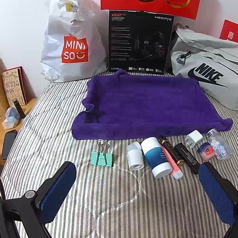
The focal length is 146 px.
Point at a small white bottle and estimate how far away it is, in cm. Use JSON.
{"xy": [135, 159], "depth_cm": 26.0}
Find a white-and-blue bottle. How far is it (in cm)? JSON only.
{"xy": [156, 158], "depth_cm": 25.4}
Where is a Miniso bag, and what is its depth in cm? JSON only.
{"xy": [70, 39], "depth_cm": 34.7}
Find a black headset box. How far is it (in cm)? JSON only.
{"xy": [140, 42], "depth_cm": 44.2}
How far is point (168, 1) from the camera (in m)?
0.329
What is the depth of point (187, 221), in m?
0.199
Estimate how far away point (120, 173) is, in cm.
26.4
